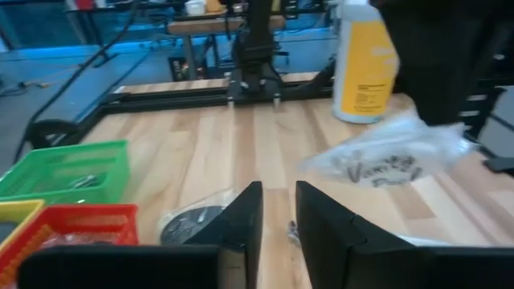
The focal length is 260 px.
Distance between end-effector fingertips and the held packet @ (385, 160)? Don't use digits. eight centimetres
